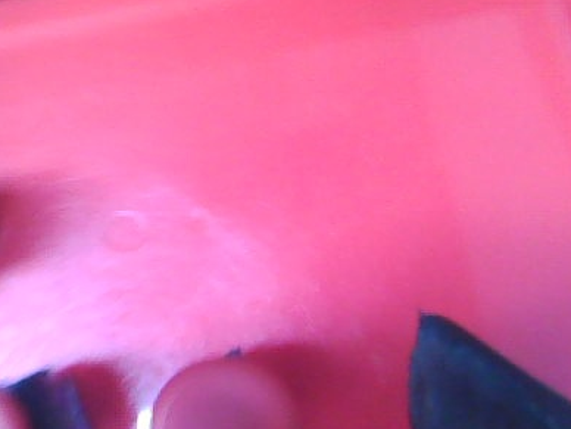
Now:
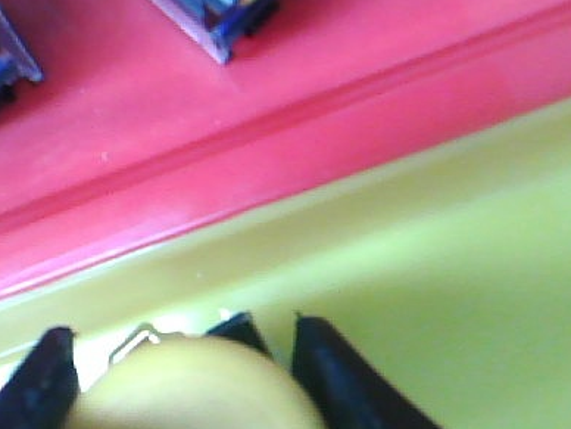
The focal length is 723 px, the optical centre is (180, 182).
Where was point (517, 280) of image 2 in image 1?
out of view
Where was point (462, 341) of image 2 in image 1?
out of view
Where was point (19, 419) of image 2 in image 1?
on the gripper
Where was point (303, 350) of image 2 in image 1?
on the gripper
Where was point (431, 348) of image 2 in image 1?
out of view
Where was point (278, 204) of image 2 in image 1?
out of view
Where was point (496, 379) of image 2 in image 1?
out of view
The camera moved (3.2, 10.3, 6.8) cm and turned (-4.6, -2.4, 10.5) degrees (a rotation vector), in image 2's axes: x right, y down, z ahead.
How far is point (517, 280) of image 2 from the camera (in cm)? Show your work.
In image 1: out of view, so can't triangulate
Estimated depth ≈ 16.3 cm
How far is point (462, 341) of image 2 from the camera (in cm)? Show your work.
In image 1: out of view, so can't triangulate
Estimated depth ≈ 16.3 cm
